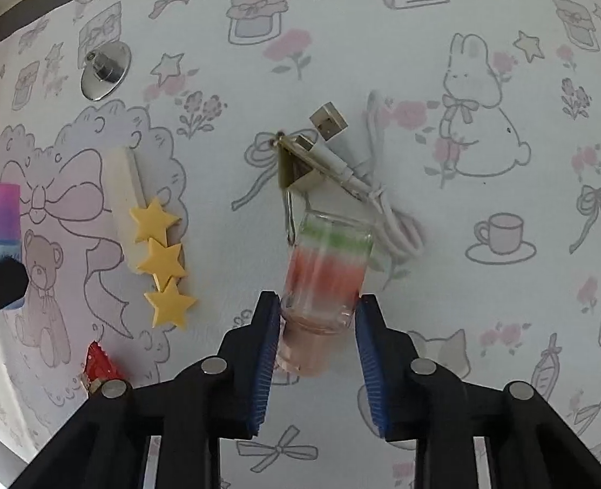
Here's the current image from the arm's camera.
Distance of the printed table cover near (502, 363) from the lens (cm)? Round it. The printed table cover near (502, 363) sits about 12 centimeters away.
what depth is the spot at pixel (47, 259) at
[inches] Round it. Estimated at 6 inches.
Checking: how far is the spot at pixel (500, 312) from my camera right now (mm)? It's 122 millimeters away.
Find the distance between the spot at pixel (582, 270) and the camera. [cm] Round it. About 11 centimeters.
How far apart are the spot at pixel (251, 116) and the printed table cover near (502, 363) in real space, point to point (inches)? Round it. About 6 inches, straight-line.
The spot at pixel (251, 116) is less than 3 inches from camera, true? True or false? false
